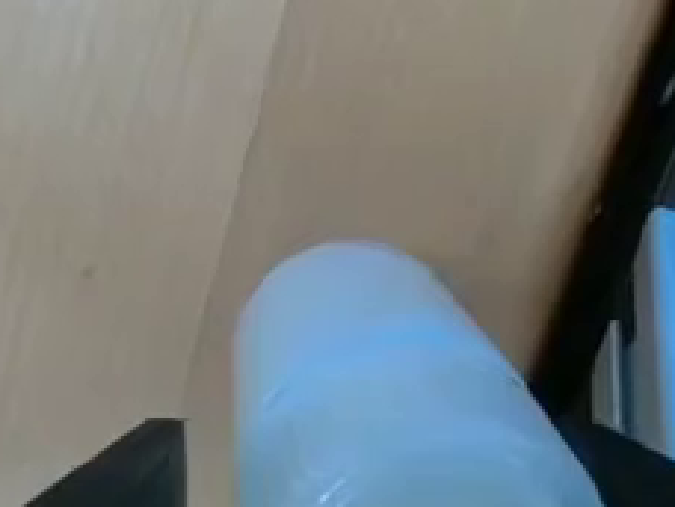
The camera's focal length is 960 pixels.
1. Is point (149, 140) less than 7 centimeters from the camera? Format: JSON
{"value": false}
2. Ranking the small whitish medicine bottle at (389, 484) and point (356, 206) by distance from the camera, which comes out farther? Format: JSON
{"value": "point (356, 206)"}
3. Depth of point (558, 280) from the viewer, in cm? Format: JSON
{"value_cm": 14.6}
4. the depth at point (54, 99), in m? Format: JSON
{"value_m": 0.129}
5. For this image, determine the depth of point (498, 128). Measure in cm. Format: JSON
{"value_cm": 13.9}
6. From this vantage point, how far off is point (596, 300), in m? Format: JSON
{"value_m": 0.145}
